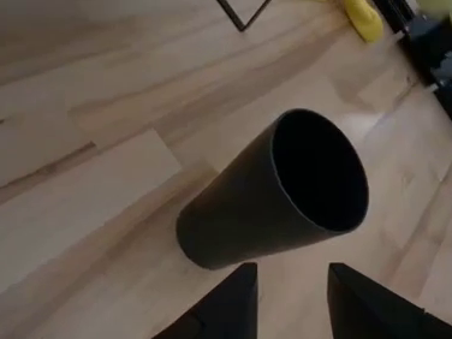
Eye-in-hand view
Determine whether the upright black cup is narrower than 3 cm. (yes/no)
no
